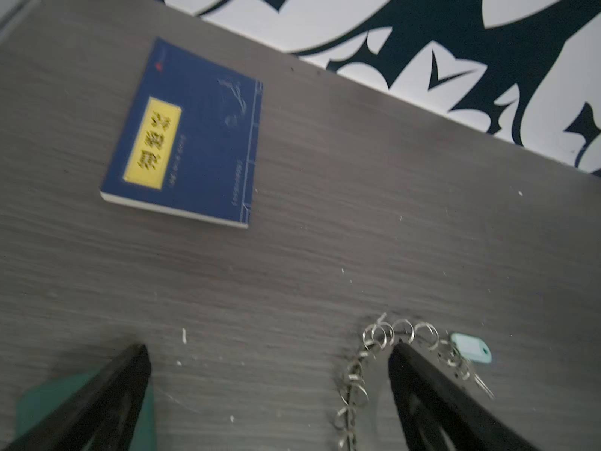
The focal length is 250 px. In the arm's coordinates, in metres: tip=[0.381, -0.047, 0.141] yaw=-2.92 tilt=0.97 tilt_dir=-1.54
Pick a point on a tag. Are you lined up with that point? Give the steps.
Tag: at (470, 345)
Where the gripper would land, going straight down: (220, 359)
Error right in the image ≈ 0.266 m
Error up in the image ≈ 0.010 m
Image right, in the arm's axes = (cos(yaw), sin(yaw)) = (cos(-2.92), sin(-2.92)) = (-0.976, -0.220)
Image up, in the arm's axes = (-sin(yaw), cos(yaw)) = (0.220, -0.976)
Move = error right * image right + error up * image up = 0.266 * (-0.976, -0.220) + 0.010 * (0.220, -0.976) = (-0.257, -0.068) m
Target = tip + move = (0.381, -0.047) + (-0.257, -0.068) = (0.124, -0.115) m
Length of the move = sqrt((-0.257)^2 + (-0.068)^2) = 0.266 m
Lined up (within 0.02 m)? 0.266 >= 0.02, so no
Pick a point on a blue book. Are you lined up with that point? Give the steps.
Blue book: at (185, 155)
Where the gripper would land, going straight down: (220, 359)
Error right in the image ≈ -0.050 m
Error up in the image ≈ 0.167 m
Image right, in the arm's axes = (cos(yaw), sin(yaw)) = (cos(-2.92), sin(-2.92)) = (-0.976, -0.220)
Image up, in the arm's axes = (-sin(yaw), cos(yaw)) = (0.220, -0.976)
Move = error right * image right + error up * image up = -0.050 * (-0.976, -0.220) + 0.167 * (0.220, -0.976) = (0.086, -0.152) m
Target = tip + move = (0.381, -0.047) + (0.086, -0.152) = (0.467, -0.199) m
Length of the move = sqrt(0.086^2 + (-0.152)^2) = 0.175 m
Lined up (within 0.02 m)? 0.175 >= 0.02, so no
